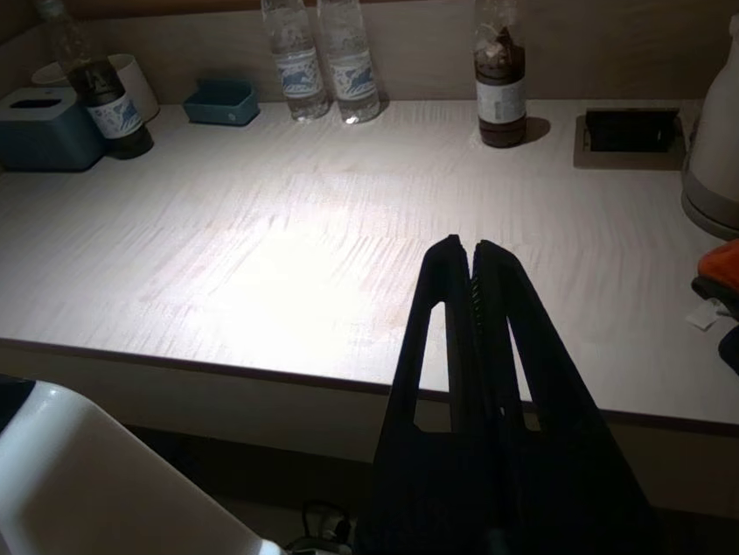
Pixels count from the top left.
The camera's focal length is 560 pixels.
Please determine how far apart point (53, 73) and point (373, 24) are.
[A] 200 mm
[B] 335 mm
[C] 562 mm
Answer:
C
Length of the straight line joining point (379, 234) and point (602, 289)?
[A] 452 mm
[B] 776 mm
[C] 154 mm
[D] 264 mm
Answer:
D
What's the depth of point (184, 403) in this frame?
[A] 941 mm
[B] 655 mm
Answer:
B
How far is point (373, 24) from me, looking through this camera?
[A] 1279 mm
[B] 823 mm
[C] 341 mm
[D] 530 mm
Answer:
B
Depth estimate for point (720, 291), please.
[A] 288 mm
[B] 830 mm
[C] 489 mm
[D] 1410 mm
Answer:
C
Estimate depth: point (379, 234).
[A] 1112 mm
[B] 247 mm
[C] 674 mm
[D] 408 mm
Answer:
C
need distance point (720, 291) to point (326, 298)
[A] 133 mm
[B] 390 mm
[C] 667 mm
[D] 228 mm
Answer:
B
